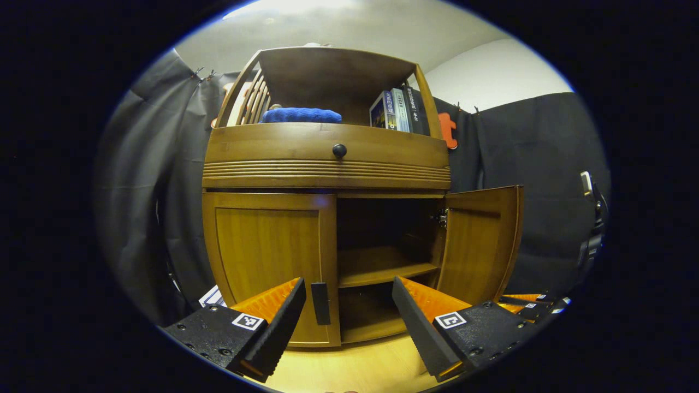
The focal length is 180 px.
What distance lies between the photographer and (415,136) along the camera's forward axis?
1.147 ft

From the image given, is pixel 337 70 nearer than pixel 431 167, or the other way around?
pixel 431 167

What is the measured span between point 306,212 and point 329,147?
0.139 metres

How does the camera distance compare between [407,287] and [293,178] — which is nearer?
[407,287]

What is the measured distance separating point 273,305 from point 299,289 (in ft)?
0.128

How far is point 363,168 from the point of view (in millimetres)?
318

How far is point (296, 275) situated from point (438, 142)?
45.8 centimetres

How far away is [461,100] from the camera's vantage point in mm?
902

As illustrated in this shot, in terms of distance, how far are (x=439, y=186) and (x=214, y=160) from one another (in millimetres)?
470

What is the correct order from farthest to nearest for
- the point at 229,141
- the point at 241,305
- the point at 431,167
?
the point at 431,167, the point at 229,141, the point at 241,305

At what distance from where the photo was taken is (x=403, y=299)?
0.370ft

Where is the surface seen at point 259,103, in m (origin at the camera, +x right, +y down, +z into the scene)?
(-0.348, -0.414, 0.505)

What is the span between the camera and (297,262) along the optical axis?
11.86 inches

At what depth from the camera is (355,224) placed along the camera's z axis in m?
0.642

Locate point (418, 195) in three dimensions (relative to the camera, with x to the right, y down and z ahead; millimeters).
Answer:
(143, -11, 350)

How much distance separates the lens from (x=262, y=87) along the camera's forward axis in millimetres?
479

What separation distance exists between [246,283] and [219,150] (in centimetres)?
30.8

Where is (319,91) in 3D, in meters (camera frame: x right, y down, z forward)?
(-0.132, -0.526, 0.611)

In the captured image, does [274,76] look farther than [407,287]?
Yes

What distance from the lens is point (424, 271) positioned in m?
0.359

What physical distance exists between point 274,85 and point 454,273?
94.2 cm

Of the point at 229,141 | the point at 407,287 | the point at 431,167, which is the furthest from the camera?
the point at 431,167

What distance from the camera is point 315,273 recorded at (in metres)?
0.309
